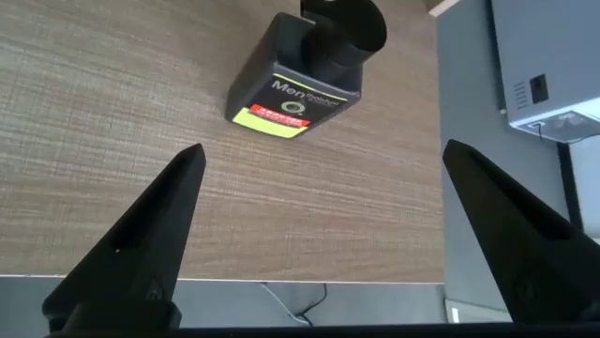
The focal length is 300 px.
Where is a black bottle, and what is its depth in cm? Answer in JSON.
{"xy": [296, 85], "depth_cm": 17.2}
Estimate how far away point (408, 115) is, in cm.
33.6
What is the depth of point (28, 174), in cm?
17.4
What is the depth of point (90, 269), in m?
0.069
